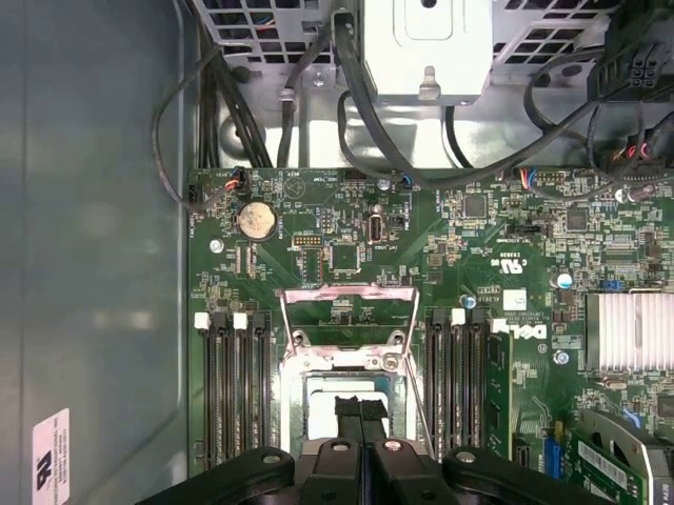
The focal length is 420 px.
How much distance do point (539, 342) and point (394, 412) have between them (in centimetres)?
9.2

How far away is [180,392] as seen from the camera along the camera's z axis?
0.755 feet

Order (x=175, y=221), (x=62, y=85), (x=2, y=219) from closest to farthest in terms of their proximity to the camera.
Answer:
(x=2, y=219)
(x=62, y=85)
(x=175, y=221)

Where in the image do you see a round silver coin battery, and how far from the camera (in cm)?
(253, 219), 23.2 cm

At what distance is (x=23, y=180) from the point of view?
11.6 cm

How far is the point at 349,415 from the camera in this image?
0.147 meters

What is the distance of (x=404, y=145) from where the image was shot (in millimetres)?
251

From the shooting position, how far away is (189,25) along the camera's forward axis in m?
0.238

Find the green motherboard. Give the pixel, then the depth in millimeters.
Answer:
[441,254], 237 millimeters

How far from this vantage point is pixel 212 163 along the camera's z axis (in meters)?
0.251

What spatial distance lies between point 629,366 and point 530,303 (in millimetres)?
61

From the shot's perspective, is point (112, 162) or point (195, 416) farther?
point (195, 416)

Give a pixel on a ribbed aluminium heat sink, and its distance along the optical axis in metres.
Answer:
(630, 331), 0.227 metres

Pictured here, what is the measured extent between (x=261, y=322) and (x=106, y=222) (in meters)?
0.091

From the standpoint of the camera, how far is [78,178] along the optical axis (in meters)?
0.141

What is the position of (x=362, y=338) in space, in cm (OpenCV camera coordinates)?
(1.5, 4.6, 23.7)

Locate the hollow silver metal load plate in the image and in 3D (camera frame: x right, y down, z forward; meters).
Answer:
(342,294), at (0.003, 0.021, 0.236)

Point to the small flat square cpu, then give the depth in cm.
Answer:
(318, 419), 22.8 cm

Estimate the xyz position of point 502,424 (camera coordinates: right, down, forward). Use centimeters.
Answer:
(8.4, 8.5, 21.0)

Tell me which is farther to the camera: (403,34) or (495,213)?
(495,213)

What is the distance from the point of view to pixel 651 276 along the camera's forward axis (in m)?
0.236

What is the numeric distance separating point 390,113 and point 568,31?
9.9 cm
